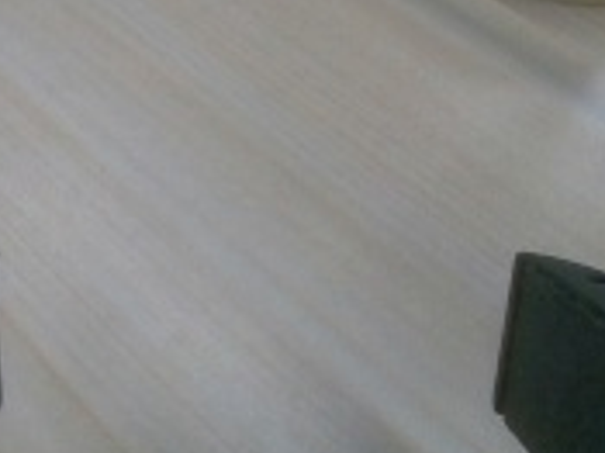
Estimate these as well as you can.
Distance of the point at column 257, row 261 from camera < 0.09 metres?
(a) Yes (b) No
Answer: b
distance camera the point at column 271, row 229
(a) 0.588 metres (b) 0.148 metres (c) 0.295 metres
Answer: b
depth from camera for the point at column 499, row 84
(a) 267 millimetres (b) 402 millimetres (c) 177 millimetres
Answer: c
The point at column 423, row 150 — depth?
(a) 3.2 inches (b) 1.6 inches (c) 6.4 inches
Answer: c
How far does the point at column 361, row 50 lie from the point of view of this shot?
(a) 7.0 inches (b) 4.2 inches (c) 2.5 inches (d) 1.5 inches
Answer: a
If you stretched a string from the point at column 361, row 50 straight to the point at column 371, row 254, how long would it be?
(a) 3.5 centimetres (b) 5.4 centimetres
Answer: b
